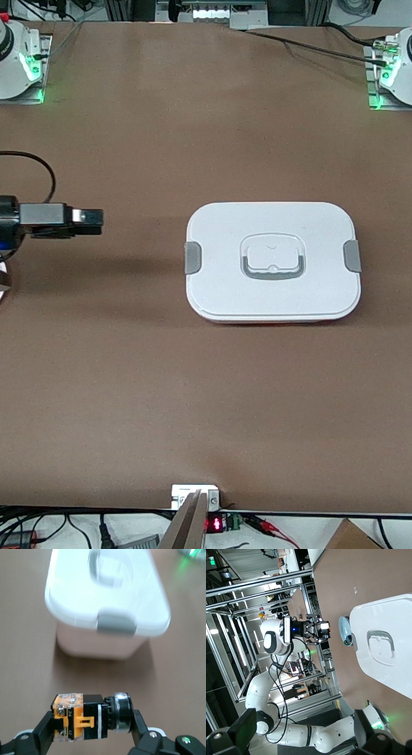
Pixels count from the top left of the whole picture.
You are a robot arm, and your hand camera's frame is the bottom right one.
What's the camera depth reading for the point at <404, 675>?
36.7 centimeters
is the pale blue dish at <344, 628> nearer to camera compared to the point at <388, 693>
no
From the camera's point of view, which is nearer: the point at <324, 557> or the point at <399, 727>?
the point at <399, 727>
